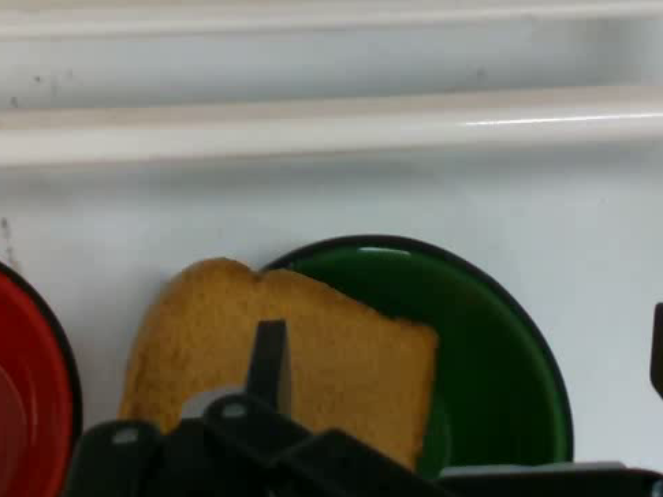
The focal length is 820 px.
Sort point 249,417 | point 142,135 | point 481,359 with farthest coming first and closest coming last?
point 481,359 → point 142,135 → point 249,417

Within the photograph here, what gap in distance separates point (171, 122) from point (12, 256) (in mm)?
163

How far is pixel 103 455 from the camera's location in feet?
0.399

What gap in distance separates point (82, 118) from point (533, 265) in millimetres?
232

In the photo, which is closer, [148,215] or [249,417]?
[249,417]

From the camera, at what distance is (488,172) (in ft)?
1.348

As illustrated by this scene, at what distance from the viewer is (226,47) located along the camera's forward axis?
41.3cm

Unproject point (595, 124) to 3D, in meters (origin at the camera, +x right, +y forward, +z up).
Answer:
(0.087, 0.274, 0.041)

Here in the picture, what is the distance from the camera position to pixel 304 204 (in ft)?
1.324

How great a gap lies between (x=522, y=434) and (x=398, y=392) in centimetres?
6.8

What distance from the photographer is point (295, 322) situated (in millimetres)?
317

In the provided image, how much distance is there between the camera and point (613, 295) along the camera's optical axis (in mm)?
411

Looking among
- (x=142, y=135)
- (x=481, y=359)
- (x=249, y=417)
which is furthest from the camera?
(x=481, y=359)

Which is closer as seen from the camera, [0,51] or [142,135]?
[142,135]

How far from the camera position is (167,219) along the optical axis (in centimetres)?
39.9

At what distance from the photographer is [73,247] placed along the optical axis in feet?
1.301

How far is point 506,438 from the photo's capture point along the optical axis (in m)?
0.375

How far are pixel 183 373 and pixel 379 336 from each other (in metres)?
0.085

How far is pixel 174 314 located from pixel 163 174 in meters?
0.125

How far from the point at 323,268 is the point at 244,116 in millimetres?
86

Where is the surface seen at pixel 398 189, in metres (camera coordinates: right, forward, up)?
(0.033, 0.407, 0.029)

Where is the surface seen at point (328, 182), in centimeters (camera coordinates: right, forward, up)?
(-0.1, 40.5, 3.3)

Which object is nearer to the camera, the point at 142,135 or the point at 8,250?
the point at 142,135
